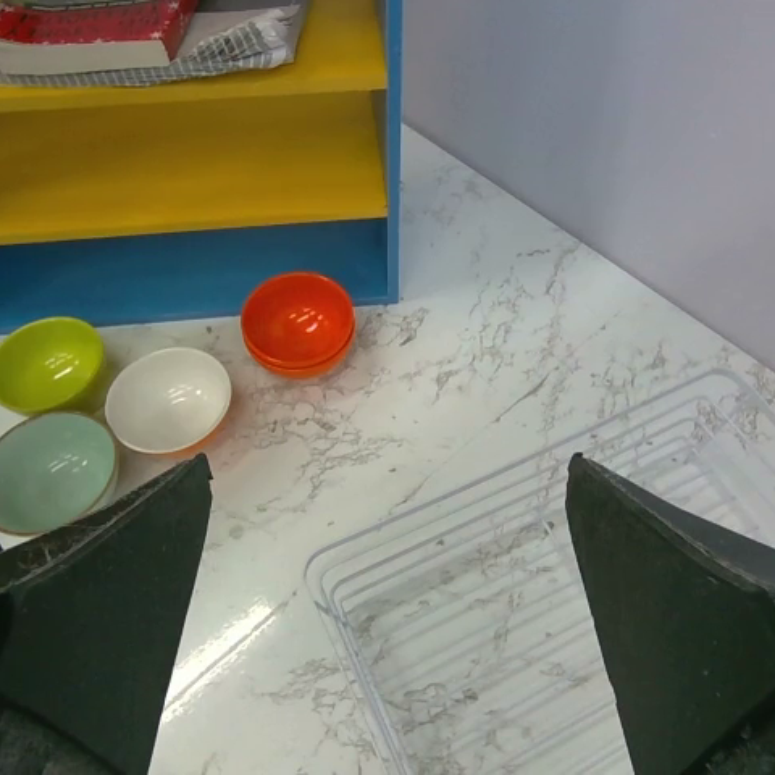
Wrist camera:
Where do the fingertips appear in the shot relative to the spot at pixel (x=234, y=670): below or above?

above

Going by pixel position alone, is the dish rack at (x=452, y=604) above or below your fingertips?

below

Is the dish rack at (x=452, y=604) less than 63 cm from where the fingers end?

yes

